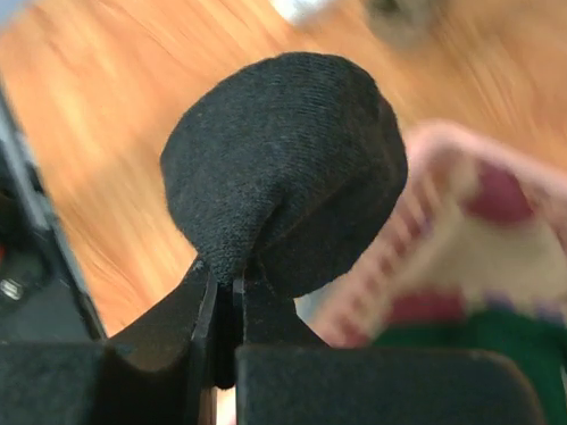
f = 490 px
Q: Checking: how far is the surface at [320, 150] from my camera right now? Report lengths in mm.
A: 121 mm.
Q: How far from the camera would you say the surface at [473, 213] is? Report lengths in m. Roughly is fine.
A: It's roughly 0.27 m from the lens.
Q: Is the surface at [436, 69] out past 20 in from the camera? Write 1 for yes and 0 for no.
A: 0
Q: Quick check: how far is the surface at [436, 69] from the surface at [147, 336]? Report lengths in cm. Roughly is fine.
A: Somewhere around 33 cm.
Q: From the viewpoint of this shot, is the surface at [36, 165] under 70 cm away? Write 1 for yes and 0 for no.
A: 1
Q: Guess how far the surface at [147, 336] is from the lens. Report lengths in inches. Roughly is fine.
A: Roughly 3 in from the viewpoint.
